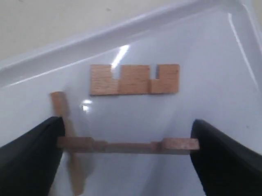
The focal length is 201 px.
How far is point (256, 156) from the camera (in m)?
0.080
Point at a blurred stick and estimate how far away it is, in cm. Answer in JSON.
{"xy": [60, 107], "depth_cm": 14.4}
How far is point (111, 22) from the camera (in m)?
0.174
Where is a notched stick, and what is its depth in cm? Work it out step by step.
Location: (135, 80)
Edges: (91, 80), (178, 79)
Size in the image = sqrt((178 - 91)**2 + (80 - 79)**2) = 87 px
Real size ~ 7.5 cm
Depth = focal length * real size / size in the image = 201 * 7.5 / 87 = 17.3 cm
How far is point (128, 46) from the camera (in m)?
0.174
